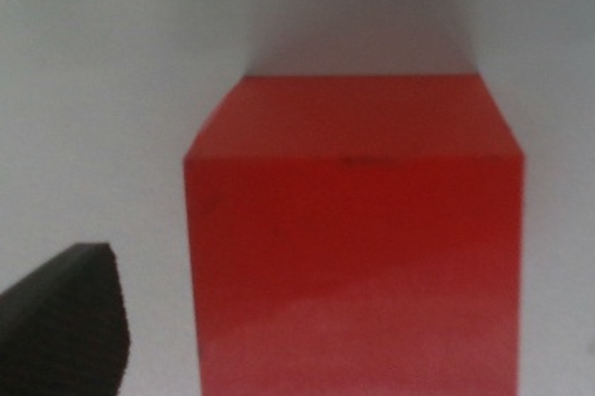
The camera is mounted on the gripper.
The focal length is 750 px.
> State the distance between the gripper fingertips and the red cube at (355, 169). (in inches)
about 0.9 in
